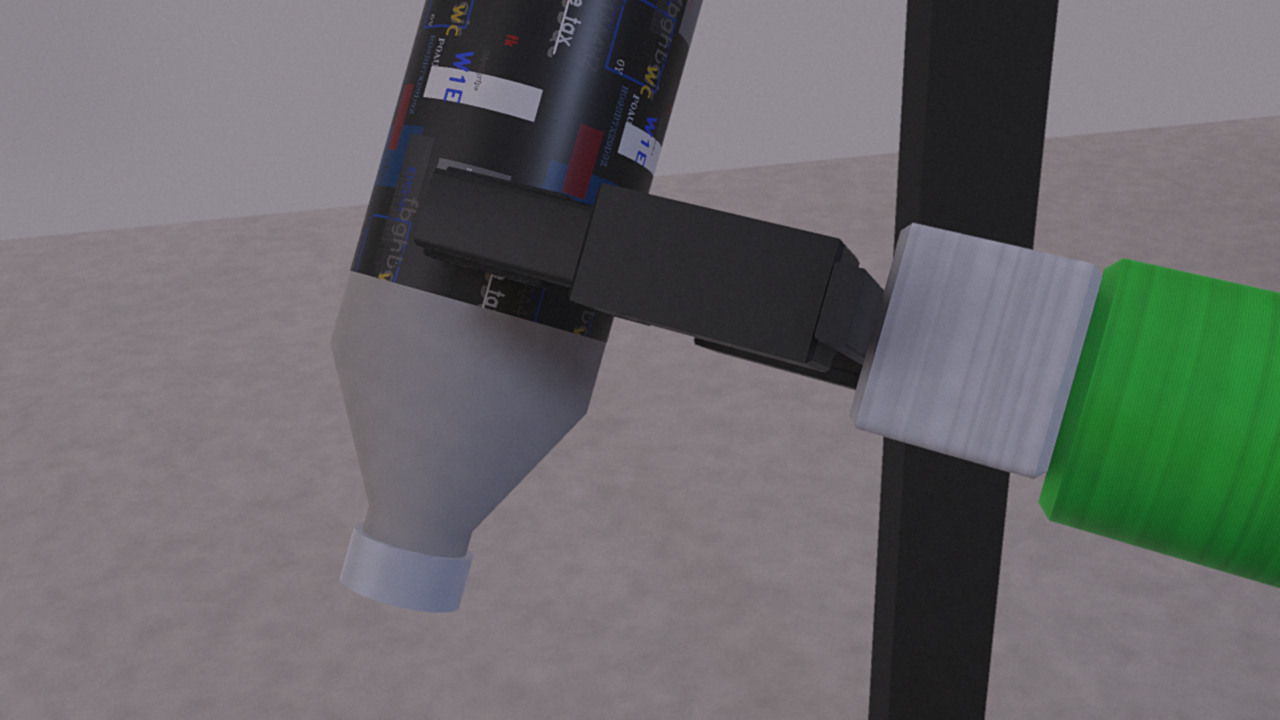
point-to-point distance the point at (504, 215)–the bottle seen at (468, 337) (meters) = 0.032
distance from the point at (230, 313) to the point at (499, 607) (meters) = 1.580
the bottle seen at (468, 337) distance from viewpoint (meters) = 0.271
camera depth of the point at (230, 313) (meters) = 3.231
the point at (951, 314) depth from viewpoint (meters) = 0.231
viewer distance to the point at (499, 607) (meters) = 2.001
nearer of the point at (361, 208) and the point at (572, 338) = point at (572, 338)
